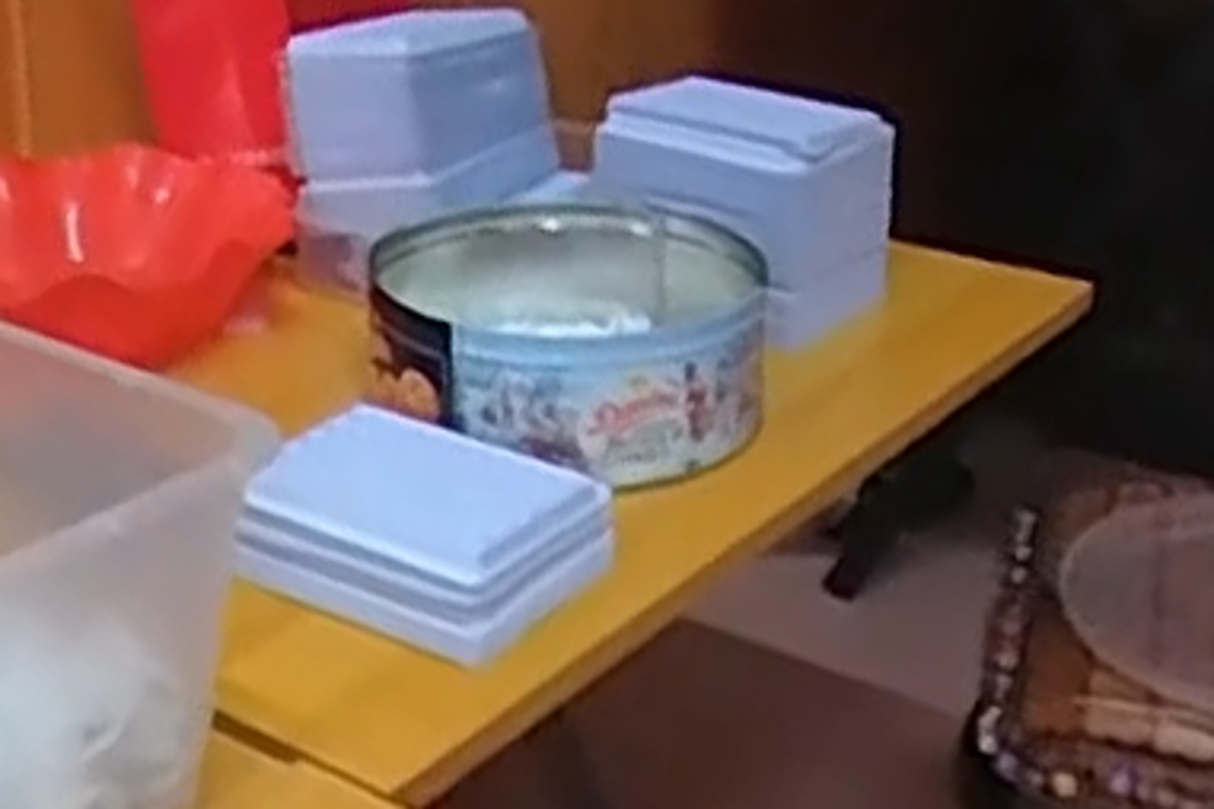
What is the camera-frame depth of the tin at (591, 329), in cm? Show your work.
Edge pixels: (375, 339), (764, 339)
Real size across the line of sight ≈ 18.3 cm
Apparent size = 764 - 375 = 389 px
Focal length ≈ 1930 px
Depth = focal length × real size / apparent size = 1930 × 18.3 / 389 = 90.8 cm
